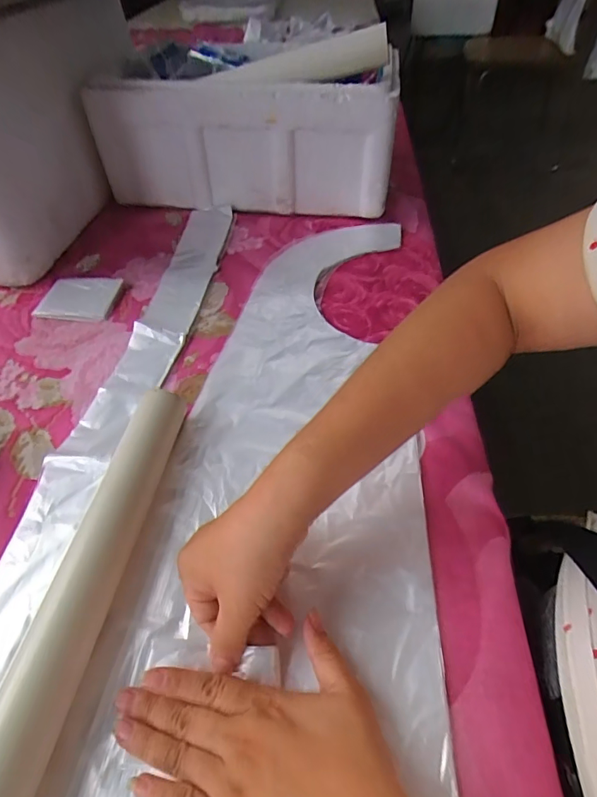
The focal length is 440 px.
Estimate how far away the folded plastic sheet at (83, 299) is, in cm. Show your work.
Endpoints: (33, 314), (123, 281)
True span ≈ 11.1 cm
Span in the image = √((123 - 33)² + (314 - 281)²) = 96 px
Distance = focal length × true span / span in the image = 440 × 11.1 / 96 = 50.9 cm
